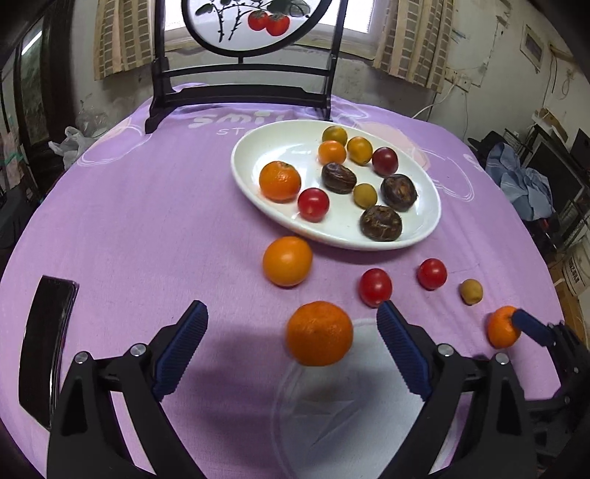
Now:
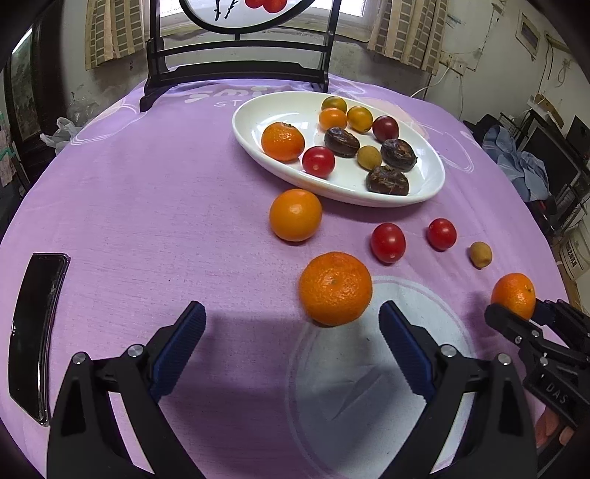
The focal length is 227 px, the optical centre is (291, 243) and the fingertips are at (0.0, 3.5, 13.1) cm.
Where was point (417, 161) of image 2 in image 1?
[413, 203]
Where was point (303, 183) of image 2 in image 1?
[296, 230]
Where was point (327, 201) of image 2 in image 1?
[319, 245]
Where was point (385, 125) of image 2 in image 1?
[384, 158]
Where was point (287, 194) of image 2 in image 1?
[280, 242]
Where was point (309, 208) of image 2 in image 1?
[300, 256]
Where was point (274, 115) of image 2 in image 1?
[274, 147]
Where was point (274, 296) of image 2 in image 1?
[265, 336]
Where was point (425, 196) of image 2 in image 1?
[418, 239]
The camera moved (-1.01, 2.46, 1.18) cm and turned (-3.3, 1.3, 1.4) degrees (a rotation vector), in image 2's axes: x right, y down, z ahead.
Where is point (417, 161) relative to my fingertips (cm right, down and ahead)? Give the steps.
Match in image 1: (413, 203)
Lens distortion: too large to triangulate
Depth: about 25.5 cm
Right of the camera: about 16.7 cm
Down from the camera: about -10.9 cm
From the fingertips = (right, down, depth) - fingertips = (16.7, -10.9, 25.5) - (0.0, 3.5, 13.1) = (16.7, -14.4, 12.4) cm
Would the fingertips close on that exact spot? no
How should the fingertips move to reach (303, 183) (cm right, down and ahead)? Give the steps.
Match in image 1: (296, 230)
Lens distortion: small
With the camera's turn undone = (296, 230) rotated by (3.3, -1.3, -1.4) degrees = (290, 217)
Parallax in y = 217 - 183 = 34 px
Pixels from centre = 217 - 243 = -26 px
Depth = (focal length * move down - pixels from centre * move ahead) / parallax = (227 * 2.46 - (-26) * 1.18) / 34 = (558.42 - (-30.68)) / 34 = 589.1 / 34 = 17.3 cm
Right of the camera = (x - centre x) * depth / focal length = (303 - 291) * 17.3 / 227 = 0.9 cm
Down from the camera = (y - centre y) * depth / focal length = (183 - 243) * 17.3 / 227 = -4.6 cm
From the fingertips = (right, down, depth) - fingertips = (0.9, -4.6, 17.3) - (0.0, 3.5, 13.1) = (0.9, -8.1, 4.2) cm
Would the fingertips close on that exact spot? no
